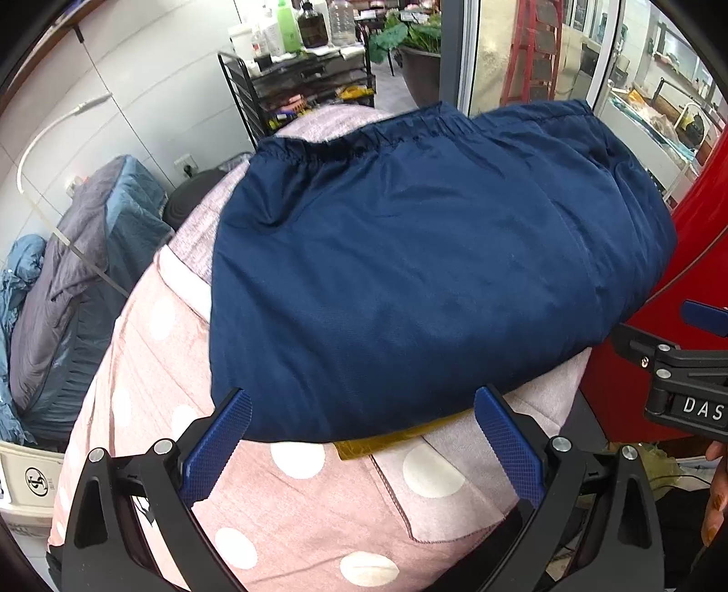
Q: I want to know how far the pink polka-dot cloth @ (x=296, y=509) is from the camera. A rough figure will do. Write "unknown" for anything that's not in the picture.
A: 27 centimetres
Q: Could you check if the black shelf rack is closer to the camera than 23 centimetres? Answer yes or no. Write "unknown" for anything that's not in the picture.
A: No
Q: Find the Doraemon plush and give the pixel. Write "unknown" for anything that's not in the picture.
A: unknown
